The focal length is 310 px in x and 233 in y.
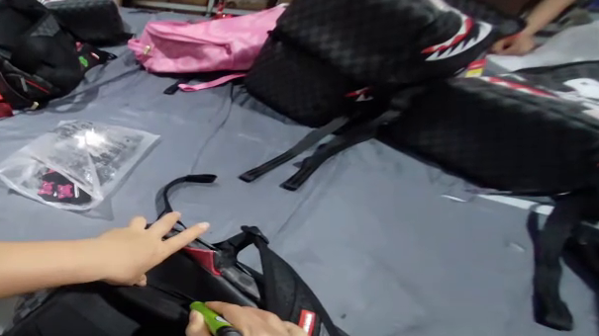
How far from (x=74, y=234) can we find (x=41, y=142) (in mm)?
252

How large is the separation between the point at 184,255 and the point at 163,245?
0.141ft

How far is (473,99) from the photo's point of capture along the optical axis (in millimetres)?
899

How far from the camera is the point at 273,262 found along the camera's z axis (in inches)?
15.16

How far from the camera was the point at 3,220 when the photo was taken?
0.393 m

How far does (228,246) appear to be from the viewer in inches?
16.41

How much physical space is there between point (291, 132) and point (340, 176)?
20.1 cm

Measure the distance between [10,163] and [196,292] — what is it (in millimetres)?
439

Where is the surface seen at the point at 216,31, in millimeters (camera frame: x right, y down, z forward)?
(-238, -566, 1143)

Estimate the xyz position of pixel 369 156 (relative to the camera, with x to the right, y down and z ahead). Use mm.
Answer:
(134, -27, 926)

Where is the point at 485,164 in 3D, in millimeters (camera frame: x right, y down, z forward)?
(308, 10, 931)

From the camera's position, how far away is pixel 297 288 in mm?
372

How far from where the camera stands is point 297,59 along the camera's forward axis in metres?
0.892

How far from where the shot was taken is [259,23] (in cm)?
118.9

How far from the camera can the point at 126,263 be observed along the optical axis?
253mm

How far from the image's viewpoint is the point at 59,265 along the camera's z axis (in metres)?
0.186
